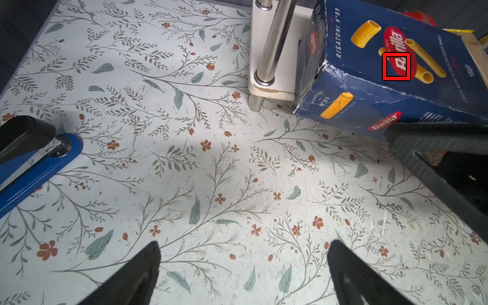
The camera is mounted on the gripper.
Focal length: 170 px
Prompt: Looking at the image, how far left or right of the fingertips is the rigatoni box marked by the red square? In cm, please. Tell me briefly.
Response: From here, 17.0 centimetres to the right.

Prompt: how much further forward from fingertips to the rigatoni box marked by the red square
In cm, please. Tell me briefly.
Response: The rigatoni box marked by the red square: 14.5 centimetres.

